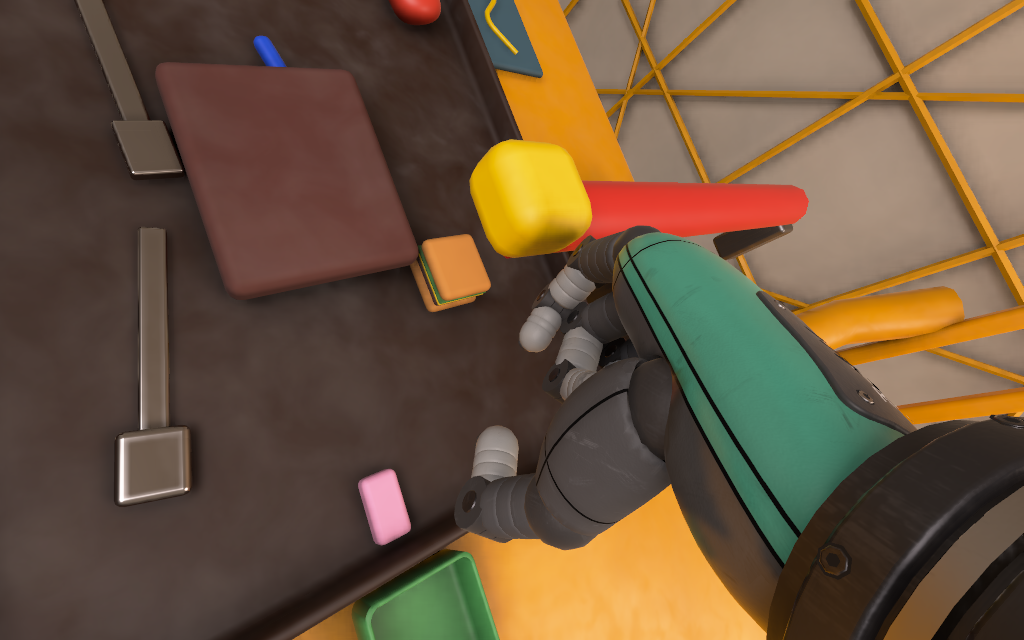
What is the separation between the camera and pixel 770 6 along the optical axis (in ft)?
3.714

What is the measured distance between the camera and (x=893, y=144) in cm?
100.3

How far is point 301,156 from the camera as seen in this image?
293mm

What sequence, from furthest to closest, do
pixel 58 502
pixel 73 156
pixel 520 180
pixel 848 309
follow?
pixel 848 309 → pixel 73 156 → pixel 58 502 → pixel 520 180

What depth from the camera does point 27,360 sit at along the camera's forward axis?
0.215 m

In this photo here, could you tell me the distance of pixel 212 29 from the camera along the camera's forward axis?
1.043ft

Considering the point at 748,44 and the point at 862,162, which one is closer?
the point at 862,162

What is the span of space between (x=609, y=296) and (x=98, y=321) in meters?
0.256

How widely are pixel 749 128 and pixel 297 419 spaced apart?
1.337 m

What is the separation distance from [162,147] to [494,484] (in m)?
0.281

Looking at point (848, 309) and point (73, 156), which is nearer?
point (73, 156)

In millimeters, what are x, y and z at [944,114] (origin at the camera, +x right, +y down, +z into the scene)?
(882, -419, 935)

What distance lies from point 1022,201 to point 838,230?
0.975 ft

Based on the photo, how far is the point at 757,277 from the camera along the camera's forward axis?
126.8 cm

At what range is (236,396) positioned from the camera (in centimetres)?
25.8

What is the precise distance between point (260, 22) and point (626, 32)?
4.592ft

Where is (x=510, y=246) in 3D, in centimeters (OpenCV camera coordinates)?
(-0.1, -3.0, 18.5)

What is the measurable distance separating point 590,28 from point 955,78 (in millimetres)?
1006

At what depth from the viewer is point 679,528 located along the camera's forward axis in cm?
43.4

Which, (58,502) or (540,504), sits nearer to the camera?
(540,504)

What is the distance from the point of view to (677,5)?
1.303 metres

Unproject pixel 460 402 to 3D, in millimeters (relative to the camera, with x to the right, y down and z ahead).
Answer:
(-38, 61, 337)

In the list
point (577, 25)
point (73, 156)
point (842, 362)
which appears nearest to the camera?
point (842, 362)
